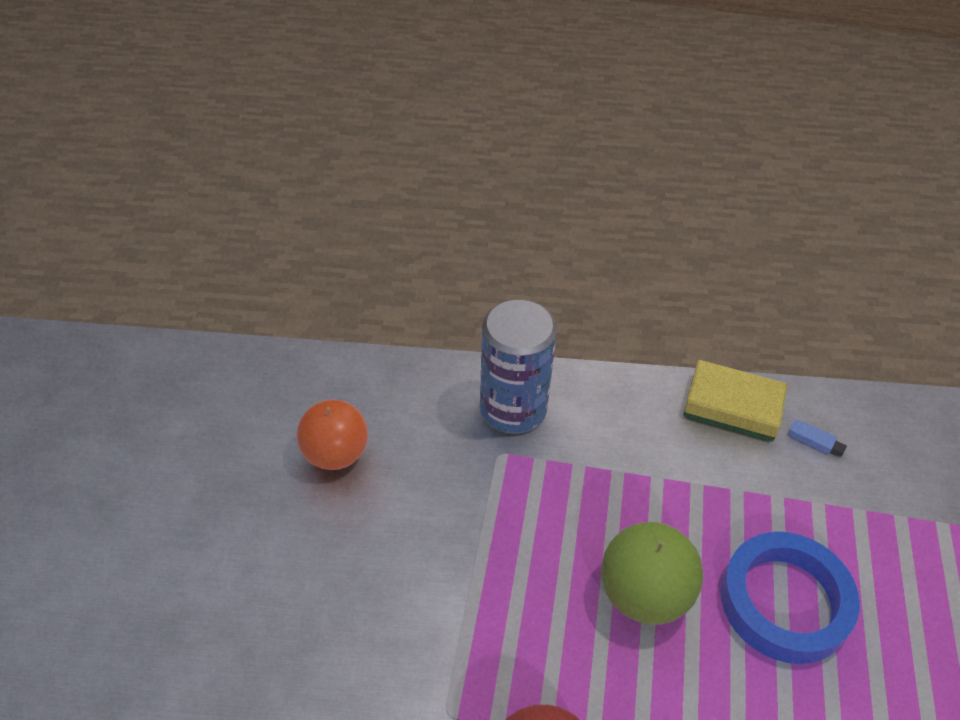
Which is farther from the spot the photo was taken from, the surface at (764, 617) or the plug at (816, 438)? The plug at (816, 438).
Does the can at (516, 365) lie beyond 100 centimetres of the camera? No.
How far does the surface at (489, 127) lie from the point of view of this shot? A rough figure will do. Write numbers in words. Two hundred sixty centimetres.
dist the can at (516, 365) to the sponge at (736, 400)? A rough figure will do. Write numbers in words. Twenty-three centimetres.
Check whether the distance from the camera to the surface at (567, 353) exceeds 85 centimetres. Yes.
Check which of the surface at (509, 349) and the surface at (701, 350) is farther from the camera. The surface at (701, 350).
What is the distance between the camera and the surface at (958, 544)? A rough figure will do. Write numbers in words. Eighty-one centimetres.
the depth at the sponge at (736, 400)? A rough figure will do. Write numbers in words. Eighty-eight centimetres.
